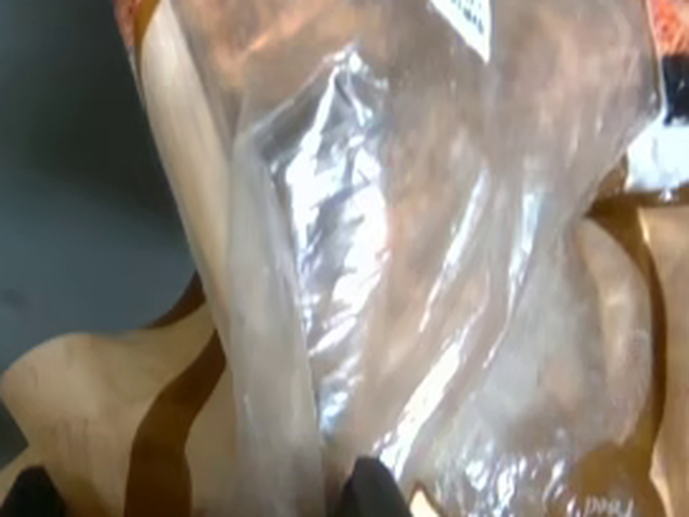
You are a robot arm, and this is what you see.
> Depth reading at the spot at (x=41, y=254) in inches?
7.9 in
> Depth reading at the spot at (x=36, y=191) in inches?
7.8 in
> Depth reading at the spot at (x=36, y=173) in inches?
7.8 in
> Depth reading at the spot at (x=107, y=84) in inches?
8.0 in
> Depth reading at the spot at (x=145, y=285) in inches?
8.4 in
